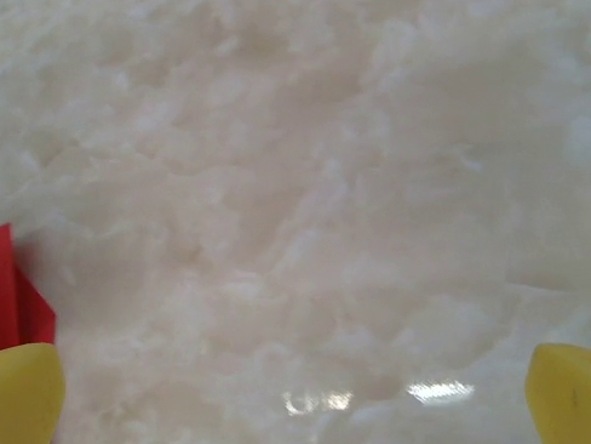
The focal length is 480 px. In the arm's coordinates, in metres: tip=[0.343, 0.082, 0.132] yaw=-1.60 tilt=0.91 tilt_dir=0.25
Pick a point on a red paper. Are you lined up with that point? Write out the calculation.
Red paper: pixel (4, 314)
Where the gripper would land if it went straight down: (393, 380)
Offset right in the picture ≈ -0.221 m
Offset up in the picture ≈ 0.038 m
Picture right, in the arm's axes = (cos(yaw), sin(yaw)) = (cos(-1.60), sin(-1.60)) = (-0.029, -1.000)
Picture up, in the arm's axes = (-sin(yaw), cos(yaw)) = (1.000, -0.029)
Move = offset right × picture right + offset up × picture up = -0.221 × (-0.029, -1.000) + 0.038 × (1.000, -0.029) = (0.044, 0.220) m
Goal = tip + move = (0.343, 0.082) + (0.044, 0.220) = (0.387, 0.302) m
Length of the move = √(0.044² + 0.220²) = 0.224 m
Lined up (within 0.02 m)? 0.224 ≥ 0.02, so no
